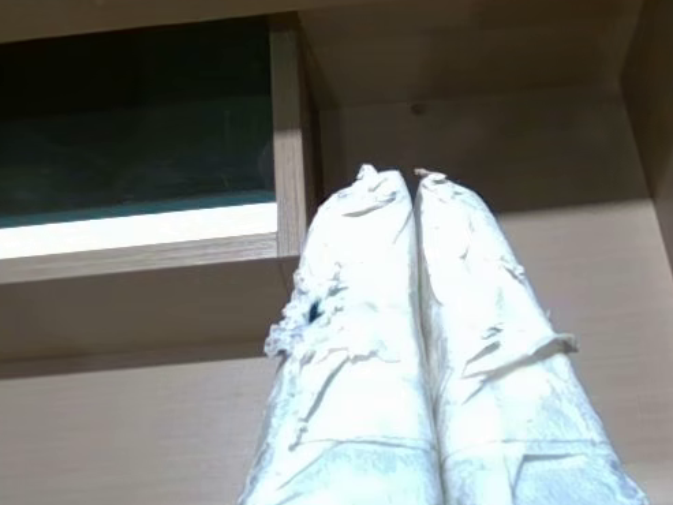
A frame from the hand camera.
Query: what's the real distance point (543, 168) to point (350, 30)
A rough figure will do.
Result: 18 cm.
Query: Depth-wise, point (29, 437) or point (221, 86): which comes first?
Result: Point (29, 437).
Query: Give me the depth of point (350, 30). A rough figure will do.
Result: 58 cm.
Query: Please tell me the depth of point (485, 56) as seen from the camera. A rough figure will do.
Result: 61 cm.
